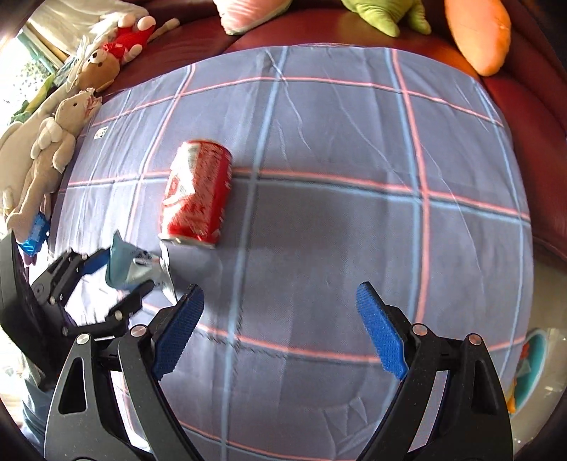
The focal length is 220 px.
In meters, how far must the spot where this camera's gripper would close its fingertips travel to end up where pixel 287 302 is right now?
0.06

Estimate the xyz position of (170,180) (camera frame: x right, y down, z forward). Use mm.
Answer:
(-102, -44, 180)

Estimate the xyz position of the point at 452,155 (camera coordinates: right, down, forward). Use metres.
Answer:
(0.198, -0.085, 0.183)

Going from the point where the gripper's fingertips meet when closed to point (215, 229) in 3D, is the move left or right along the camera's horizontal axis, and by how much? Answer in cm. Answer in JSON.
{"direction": "left", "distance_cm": 5.6}

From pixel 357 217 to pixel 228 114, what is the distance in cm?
19.9

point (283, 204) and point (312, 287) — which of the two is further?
point (283, 204)

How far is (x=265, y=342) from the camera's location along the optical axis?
180mm

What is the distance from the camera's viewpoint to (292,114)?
8.93 inches

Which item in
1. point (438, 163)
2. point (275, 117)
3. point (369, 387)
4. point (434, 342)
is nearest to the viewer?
point (434, 342)

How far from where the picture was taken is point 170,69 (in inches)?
15.12

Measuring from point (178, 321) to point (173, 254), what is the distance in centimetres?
15.2

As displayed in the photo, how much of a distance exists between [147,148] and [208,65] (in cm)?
17.9

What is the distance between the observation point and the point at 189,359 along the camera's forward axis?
0.19 meters

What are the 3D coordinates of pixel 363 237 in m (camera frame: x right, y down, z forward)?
(0.074, 0.007, 0.185)

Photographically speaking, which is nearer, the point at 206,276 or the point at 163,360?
the point at 163,360

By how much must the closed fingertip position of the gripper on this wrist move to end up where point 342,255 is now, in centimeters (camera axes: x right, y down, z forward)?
(5.3, -1.3, 5.6)

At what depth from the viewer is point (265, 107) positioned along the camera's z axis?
236 millimetres

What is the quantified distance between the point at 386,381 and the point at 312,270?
0.444 feet

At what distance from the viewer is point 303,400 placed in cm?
16.0

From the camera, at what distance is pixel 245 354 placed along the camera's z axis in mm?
180

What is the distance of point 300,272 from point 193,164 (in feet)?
0.43

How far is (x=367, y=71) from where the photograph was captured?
22.6 centimetres

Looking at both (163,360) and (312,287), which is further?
(312,287)

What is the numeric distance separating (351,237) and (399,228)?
49mm

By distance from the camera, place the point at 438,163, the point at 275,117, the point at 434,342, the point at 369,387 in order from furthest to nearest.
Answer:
the point at 275,117 → the point at 438,163 → the point at 369,387 → the point at 434,342

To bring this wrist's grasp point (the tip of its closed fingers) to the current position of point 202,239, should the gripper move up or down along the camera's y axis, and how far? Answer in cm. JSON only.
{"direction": "up", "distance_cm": 2.8}

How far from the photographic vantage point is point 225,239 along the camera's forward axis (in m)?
0.21
